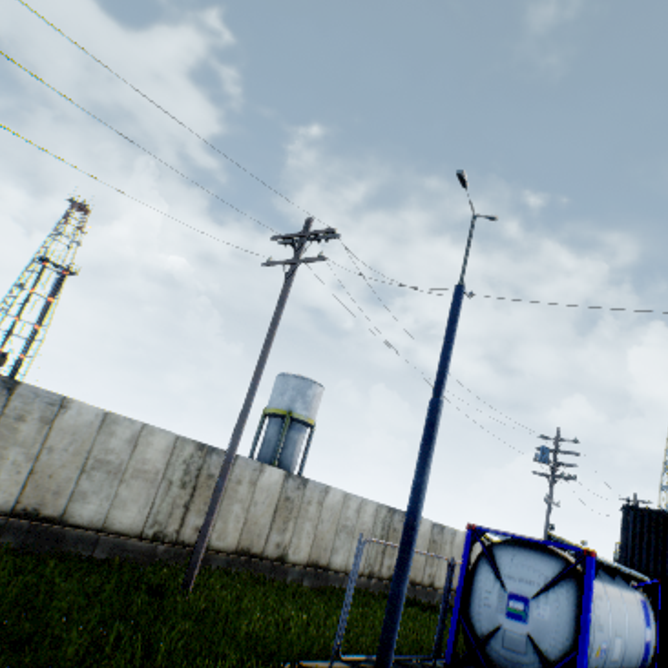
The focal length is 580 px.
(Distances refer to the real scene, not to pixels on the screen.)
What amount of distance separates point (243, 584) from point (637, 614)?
10.6 meters

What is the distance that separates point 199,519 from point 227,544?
152 centimetres

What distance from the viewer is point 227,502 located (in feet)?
65.3

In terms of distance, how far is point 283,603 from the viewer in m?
16.1

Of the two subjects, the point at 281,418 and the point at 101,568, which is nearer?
the point at 101,568

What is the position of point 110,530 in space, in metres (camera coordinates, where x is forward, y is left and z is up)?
(16.96, 5.89, -5.19)

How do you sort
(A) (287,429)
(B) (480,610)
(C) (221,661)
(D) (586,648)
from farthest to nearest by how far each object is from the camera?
(A) (287,429) → (B) (480,610) → (D) (586,648) → (C) (221,661)

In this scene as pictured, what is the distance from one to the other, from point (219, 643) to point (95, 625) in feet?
6.75

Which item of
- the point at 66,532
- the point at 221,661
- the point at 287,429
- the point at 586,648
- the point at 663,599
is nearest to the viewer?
the point at 221,661

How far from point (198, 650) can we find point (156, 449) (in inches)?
345

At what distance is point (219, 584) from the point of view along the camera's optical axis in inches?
611

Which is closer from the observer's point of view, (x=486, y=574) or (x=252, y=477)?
(x=486, y=574)

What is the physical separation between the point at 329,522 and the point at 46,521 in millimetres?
10924

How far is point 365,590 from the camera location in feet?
80.2

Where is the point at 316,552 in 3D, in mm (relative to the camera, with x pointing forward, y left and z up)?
(23138, 498, -8161)

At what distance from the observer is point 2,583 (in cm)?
1056

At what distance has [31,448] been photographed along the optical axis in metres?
15.4

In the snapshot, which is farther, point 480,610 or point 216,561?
point 216,561

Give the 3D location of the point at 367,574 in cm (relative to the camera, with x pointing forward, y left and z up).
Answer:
(2553, -159, -998)

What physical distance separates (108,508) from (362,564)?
39.7ft

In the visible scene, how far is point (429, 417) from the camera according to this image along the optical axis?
39.8ft

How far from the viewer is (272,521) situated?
70.3ft

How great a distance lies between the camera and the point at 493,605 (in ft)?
42.6
